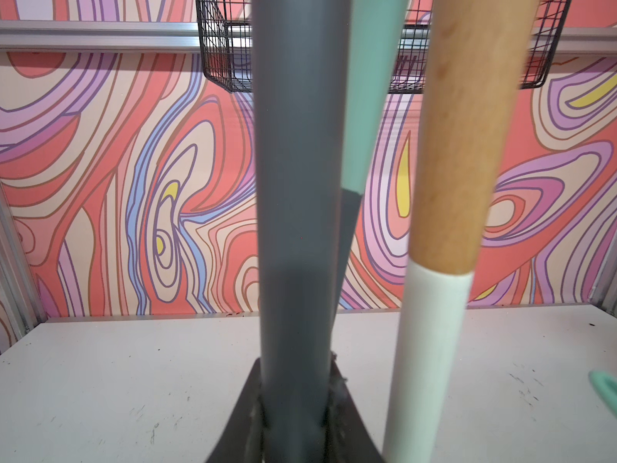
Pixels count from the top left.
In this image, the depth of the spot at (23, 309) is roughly 46.2cm.
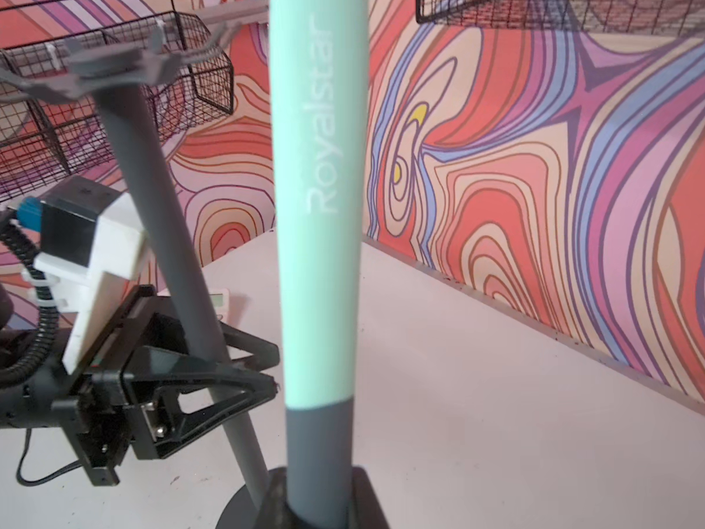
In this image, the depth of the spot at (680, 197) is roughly 45.5cm.
